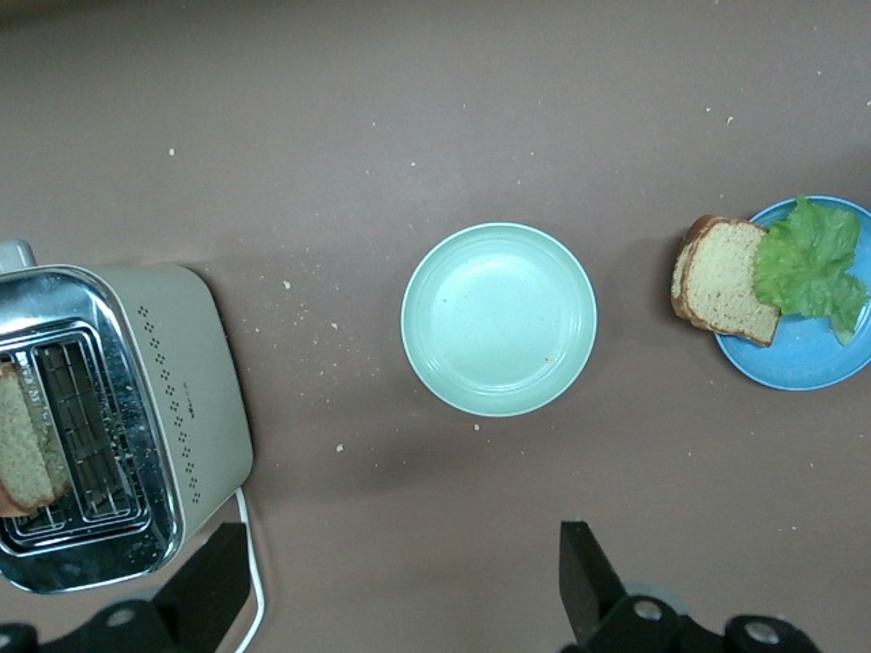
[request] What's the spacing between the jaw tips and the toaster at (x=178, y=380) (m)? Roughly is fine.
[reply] 0.34
